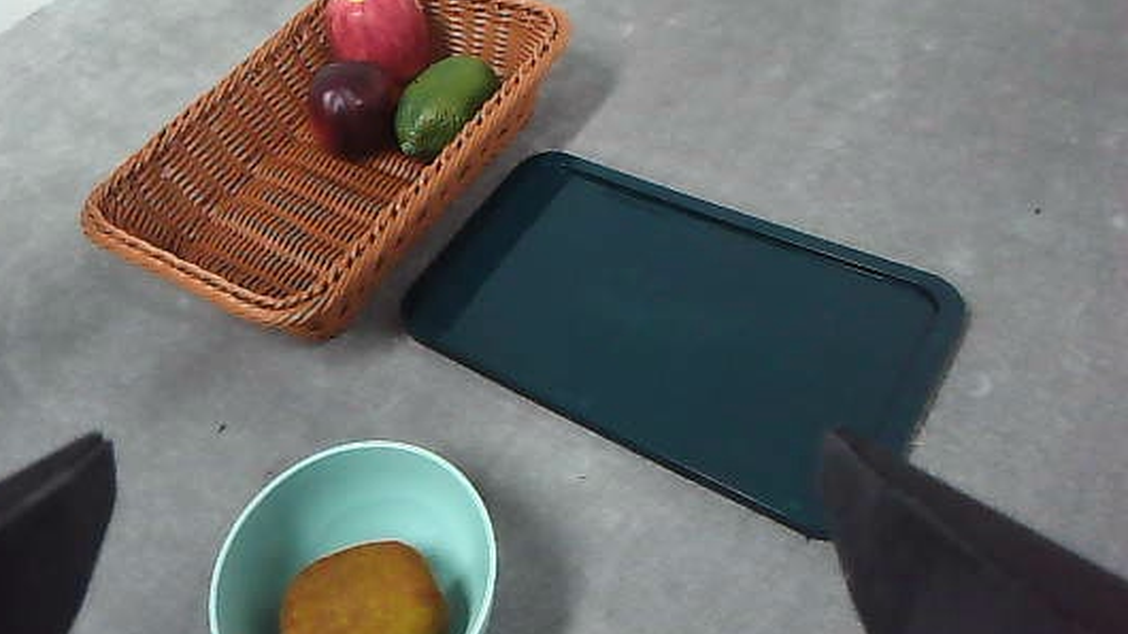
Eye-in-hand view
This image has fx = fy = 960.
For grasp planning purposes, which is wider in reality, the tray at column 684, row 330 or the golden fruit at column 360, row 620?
The tray.

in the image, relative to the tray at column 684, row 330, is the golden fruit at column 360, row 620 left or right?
Left.

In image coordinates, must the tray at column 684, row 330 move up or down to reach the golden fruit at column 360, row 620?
Down.

